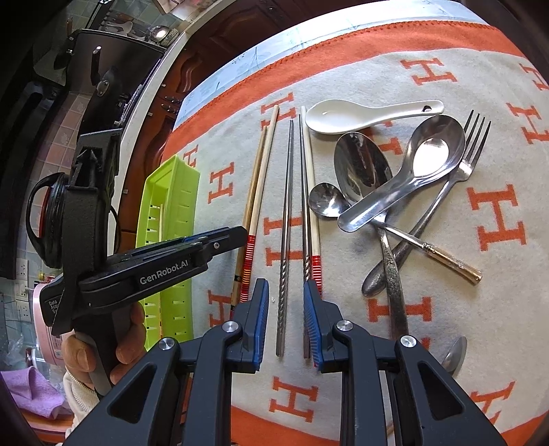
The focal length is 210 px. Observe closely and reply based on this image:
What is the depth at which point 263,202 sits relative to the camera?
19.9 centimetres

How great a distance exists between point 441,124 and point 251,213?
18.6 centimetres

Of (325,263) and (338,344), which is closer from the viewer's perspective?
(338,344)

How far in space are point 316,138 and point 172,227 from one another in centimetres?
19.1

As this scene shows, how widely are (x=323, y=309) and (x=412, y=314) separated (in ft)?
0.25

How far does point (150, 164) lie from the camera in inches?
17.87

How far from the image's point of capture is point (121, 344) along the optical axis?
0.10 m

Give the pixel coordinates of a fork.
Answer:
(470, 144)

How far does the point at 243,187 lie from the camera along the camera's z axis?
21.8 cm

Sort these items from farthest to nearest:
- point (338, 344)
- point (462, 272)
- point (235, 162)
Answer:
point (235, 162) → point (462, 272) → point (338, 344)

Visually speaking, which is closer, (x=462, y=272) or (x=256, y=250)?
(x=462, y=272)

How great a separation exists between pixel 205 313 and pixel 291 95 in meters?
0.27

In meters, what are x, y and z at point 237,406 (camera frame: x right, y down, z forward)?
(-0.054, 0.198, 0.180)

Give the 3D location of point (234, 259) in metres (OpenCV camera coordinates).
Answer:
(-0.050, 0.024, 0.209)

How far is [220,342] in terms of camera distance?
0.225 ft

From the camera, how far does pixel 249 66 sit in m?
0.27

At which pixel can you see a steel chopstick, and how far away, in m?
[287,220], 0.179 m

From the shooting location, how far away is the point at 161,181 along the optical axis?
0.30 meters

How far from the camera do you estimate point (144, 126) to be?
1.378 feet
